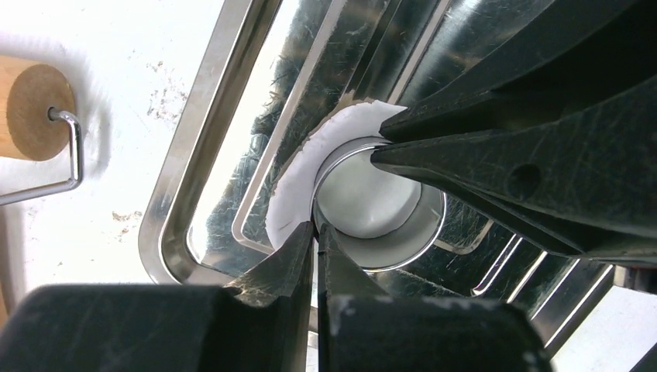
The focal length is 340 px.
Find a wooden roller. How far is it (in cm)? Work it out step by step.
Location: (35, 89)
Opposite edges: (37, 62), (37, 160)
Apparent size = 160 − 62 = 98 px
Physical size ≈ 3.8 cm
Depth = focal length × physical size / apparent size = 340 × 3.8 / 98 = 13.2 cm
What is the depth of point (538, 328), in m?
0.222
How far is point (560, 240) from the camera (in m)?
0.093
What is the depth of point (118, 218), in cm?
17.2
